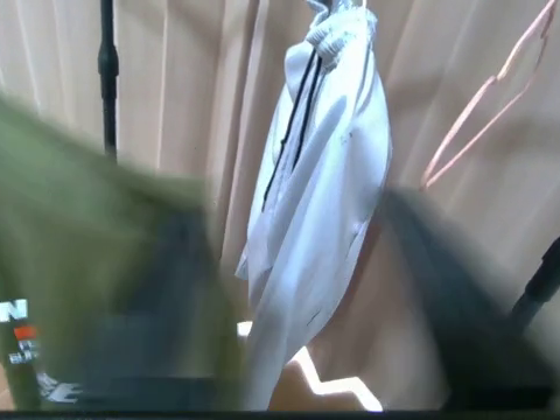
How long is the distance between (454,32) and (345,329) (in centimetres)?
72.0

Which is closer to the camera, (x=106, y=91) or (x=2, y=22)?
(x=106, y=91)

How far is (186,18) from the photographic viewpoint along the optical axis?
72.7 cm

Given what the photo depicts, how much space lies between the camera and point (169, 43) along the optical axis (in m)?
0.75

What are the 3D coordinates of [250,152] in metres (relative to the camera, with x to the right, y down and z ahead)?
(-0.068, -0.131, 0.864)

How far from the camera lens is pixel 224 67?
80.3cm

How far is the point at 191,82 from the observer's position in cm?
80.5

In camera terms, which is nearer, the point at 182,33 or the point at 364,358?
the point at 182,33

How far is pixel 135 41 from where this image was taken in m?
0.83

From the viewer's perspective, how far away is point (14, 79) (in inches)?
40.53

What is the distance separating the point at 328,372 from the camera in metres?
1.10

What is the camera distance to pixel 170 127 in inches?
33.94

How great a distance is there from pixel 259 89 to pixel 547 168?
55.1cm

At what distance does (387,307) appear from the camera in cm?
91.5

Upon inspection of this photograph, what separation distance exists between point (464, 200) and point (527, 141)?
0.478 feet

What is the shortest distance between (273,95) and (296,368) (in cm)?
77.3

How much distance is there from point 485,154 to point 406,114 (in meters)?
0.16

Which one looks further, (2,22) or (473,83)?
(2,22)

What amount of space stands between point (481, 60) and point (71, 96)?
0.96 m

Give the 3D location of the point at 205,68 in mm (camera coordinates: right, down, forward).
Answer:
(-157, -299, 792)

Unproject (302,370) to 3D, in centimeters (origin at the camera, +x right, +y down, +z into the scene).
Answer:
(6.5, 46.6, 109.7)
